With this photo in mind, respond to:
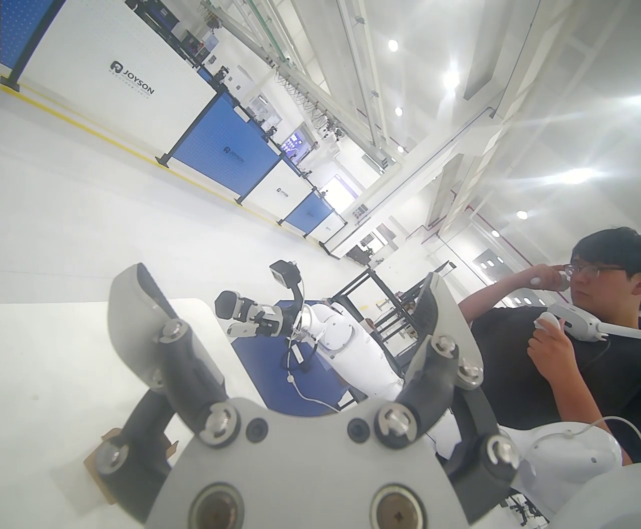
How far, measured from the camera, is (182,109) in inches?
103.25

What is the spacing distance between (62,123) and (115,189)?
0.808 metres

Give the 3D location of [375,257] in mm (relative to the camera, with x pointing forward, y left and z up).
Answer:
(6713, -1799, 207)

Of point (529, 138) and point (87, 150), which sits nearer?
point (87, 150)

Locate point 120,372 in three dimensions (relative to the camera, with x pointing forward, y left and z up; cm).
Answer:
(46.3, 38.6, -21.9)

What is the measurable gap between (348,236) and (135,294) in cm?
571.3

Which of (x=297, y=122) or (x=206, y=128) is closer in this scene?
(x=206, y=128)

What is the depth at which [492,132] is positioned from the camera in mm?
3487

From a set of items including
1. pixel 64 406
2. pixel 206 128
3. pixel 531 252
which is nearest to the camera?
pixel 64 406

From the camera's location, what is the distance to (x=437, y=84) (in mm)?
3616

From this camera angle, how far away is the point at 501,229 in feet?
18.268

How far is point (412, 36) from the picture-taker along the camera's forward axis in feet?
10.698

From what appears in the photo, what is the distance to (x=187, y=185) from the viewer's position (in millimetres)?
3071

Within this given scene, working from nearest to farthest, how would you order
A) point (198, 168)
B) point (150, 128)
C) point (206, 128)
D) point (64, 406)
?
point (64, 406), point (150, 128), point (206, 128), point (198, 168)

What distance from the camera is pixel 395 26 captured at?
333.4 centimetres

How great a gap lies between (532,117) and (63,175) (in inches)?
208.59

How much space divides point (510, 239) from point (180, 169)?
699.7 centimetres

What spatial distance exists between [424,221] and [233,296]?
6932 millimetres

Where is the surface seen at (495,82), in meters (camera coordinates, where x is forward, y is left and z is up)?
(3.058, -2.525, 2.499)

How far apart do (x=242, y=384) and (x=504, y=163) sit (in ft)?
18.196

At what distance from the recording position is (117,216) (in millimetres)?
1729

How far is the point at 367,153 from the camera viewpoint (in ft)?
18.965

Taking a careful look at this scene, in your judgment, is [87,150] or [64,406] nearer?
[64,406]
